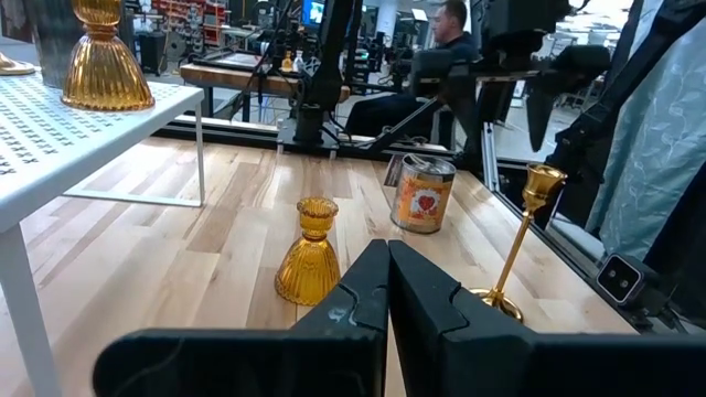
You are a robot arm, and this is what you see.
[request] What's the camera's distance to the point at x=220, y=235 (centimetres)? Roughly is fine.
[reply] approximately 43 cm
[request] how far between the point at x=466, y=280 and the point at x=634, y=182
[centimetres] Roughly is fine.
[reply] approximately 224 cm
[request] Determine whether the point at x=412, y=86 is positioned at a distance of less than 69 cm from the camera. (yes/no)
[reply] yes
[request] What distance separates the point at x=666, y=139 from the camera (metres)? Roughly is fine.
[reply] approximately 1.94 m
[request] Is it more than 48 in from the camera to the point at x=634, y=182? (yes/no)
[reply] yes
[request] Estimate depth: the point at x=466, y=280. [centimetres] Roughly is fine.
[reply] approximately 43 cm
